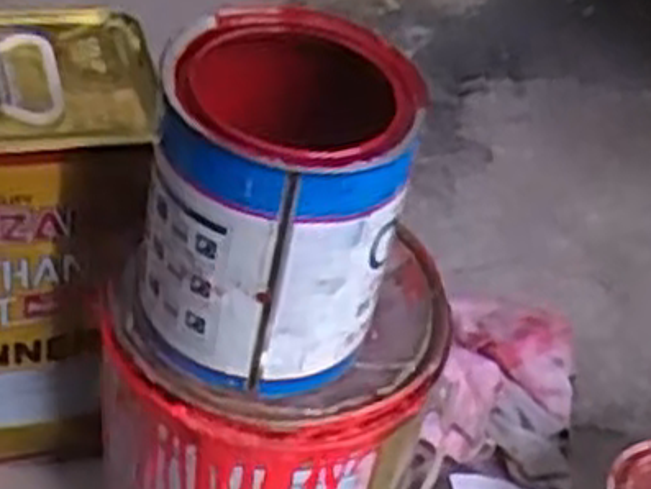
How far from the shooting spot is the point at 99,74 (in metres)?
0.559

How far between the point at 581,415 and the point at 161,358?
0.351 metres

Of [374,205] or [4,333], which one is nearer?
[374,205]

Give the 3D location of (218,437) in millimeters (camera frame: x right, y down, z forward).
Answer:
(-45, 80, 501)

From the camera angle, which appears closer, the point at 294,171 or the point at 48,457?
the point at 294,171

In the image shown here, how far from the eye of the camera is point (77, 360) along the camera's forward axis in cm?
62.5

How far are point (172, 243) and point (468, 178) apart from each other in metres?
0.480

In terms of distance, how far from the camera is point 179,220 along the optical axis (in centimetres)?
45.5

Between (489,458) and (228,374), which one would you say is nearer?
(228,374)

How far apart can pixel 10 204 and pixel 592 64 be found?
63.7 centimetres

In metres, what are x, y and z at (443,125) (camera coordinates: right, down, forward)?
(0.093, -0.094, 0.952)

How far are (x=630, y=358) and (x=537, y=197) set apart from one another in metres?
0.152

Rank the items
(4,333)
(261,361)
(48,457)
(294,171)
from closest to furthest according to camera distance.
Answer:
(294,171) < (261,361) < (4,333) < (48,457)

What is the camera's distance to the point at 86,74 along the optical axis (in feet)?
1.847

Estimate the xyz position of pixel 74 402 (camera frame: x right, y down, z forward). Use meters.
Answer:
(-0.135, 0.085, 0.645)

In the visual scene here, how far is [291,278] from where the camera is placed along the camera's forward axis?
461 mm

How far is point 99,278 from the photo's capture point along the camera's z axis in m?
0.575

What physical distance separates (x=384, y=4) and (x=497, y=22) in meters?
0.107

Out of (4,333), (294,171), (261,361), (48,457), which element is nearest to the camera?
(294,171)

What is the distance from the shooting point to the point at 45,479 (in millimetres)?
683

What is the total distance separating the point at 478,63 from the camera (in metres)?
0.996

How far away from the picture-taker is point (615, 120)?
0.974m

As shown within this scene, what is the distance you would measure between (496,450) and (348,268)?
293mm
